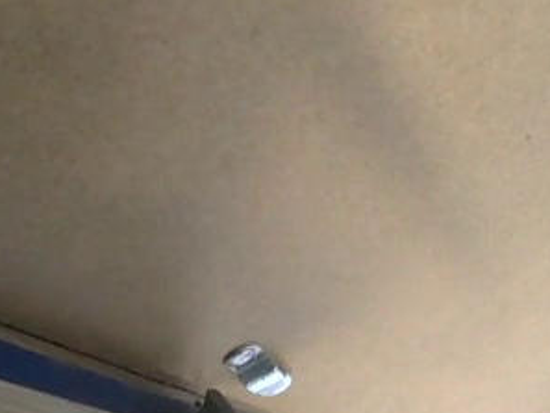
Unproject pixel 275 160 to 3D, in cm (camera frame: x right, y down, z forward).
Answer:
(0.0, -0.6, 11.1)

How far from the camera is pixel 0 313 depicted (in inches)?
4.42

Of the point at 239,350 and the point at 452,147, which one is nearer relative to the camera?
the point at 452,147

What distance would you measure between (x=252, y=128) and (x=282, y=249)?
0.102 ft

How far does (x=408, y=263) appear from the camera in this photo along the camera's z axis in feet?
0.498

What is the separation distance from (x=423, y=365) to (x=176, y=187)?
109 mm

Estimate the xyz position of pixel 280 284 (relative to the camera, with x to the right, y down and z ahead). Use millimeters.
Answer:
(0, 13, 138)

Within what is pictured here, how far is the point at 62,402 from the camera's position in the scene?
120 millimetres

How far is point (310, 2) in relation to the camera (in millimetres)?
92

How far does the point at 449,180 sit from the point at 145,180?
5.4 cm

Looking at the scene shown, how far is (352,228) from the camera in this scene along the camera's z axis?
134 millimetres

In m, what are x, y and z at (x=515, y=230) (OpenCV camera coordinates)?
(0.043, 0.005, 0.160)

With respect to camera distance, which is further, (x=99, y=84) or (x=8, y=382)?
(x=8, y=382)

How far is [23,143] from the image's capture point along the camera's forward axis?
3.48 inches

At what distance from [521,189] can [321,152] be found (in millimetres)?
49

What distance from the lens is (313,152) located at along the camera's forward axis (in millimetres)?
113

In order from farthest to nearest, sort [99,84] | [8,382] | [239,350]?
[239,350], [8,382], [99,84]

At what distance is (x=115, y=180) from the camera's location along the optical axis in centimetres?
10.0

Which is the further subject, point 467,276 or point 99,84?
point 467,276

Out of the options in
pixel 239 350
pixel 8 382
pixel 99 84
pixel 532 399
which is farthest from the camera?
pixel 532 399

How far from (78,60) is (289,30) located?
25mm

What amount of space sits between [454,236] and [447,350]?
0.172 feet

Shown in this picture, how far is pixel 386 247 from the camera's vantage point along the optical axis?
0.144 meters
